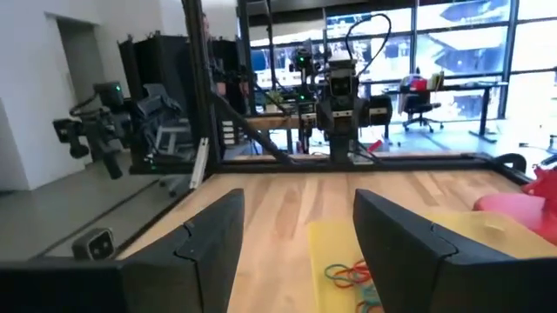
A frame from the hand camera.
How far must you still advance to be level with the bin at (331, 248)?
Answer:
Close to 0.227 m.
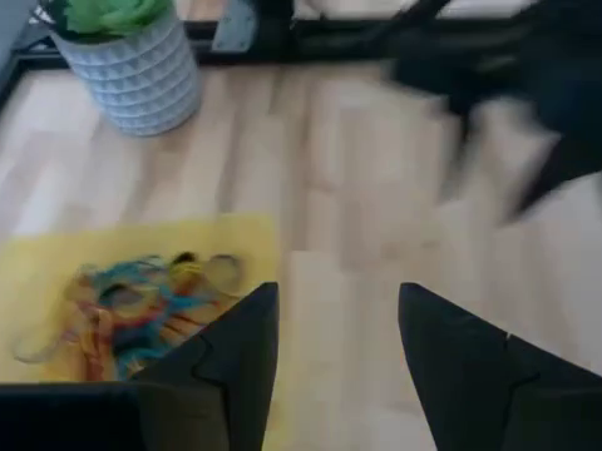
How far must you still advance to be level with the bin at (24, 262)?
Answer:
Close to 0.285 m.
